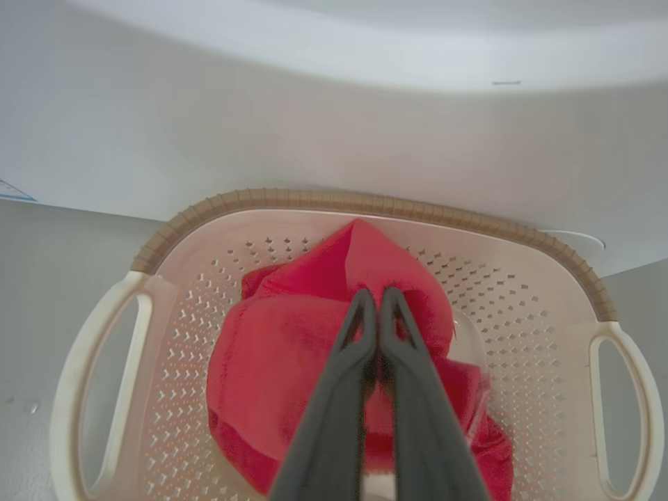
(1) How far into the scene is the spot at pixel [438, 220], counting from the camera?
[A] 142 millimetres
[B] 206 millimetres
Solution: [B] 206 millimetres
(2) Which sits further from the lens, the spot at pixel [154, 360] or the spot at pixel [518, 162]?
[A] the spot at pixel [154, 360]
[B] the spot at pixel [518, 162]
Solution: [A] the spot at pixel [154, 360]
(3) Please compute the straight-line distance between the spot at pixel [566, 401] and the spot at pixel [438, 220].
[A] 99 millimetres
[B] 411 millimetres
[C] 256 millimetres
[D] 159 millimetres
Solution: [D] 159 millimetres
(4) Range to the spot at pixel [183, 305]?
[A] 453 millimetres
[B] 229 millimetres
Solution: [B] 229 millimetres
